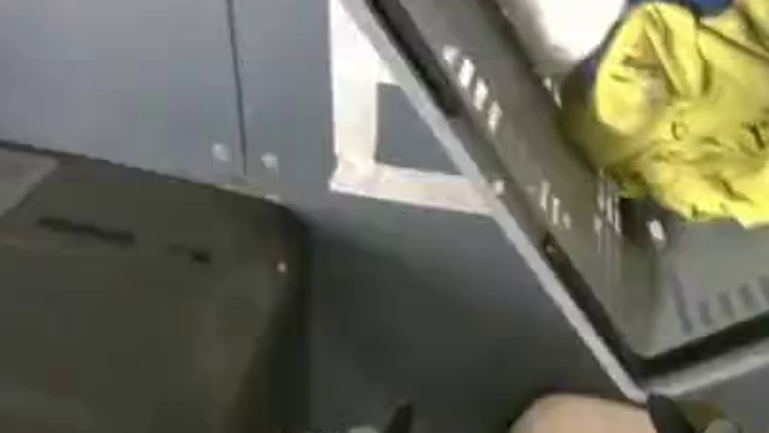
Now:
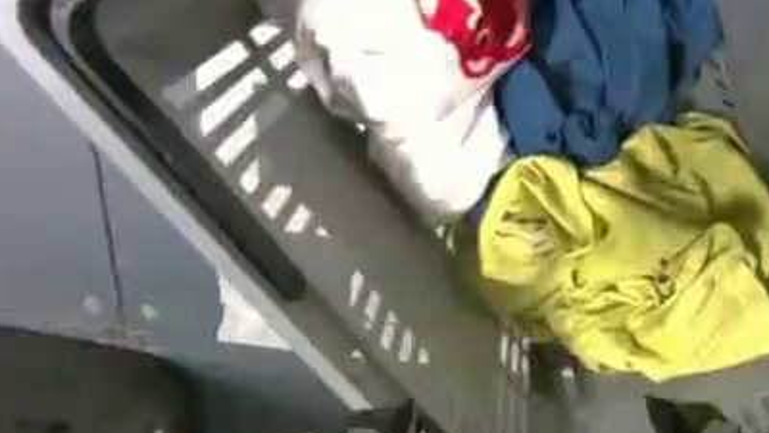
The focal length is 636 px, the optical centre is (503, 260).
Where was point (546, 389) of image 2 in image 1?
[636, 239]
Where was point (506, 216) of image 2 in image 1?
[625, 60]
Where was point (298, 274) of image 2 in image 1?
[455, 96]
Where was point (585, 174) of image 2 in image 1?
[702, 21]
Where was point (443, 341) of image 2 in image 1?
[557, 179]
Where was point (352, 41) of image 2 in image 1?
out of view
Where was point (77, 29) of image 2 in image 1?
out of view
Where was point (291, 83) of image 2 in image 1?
out of view
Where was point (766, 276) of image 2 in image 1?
out of view
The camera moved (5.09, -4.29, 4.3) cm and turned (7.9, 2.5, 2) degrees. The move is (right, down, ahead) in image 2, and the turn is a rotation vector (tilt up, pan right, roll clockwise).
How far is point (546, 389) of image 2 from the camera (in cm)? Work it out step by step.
Match in image 1: (636, 239)
Lens distortion: small
With the camera's turn undone = (636, 239) rotated by (-7.9, -2.5, -2) degrees = (608, 323)
Disparity in y = 323 - 389 = -66 px
Pixels from centre = 323 - 260 = 63 px
Depth = (focal length · move down - pixels from centre · move ahead) / disparity = (636 · (-4.29) - 63 · 4.3) / (-66) = (-2728.44 - 270.9) / (-66) = -2999.34 / (-66) = 45.4 cm
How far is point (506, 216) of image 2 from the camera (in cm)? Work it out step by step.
Match in image 1: (625, 60)
Lens distortion: small
With the camera's turn undone = (625, 60) rotated by (-7.9, -2.5, -2) degrees = (588, 151)
Disparity in x = 588 - 506 = 82 px
Pixels from centre = 588 - 503 = 85 px
Depth = (focal length · move right - pixels from centre · move ahead) / disparity = (636 · 5.09 - 85 · 4.3) / 82 = (3237.24 - 365.5) / 82 = 2871.74 / 82 = 35.0 cm
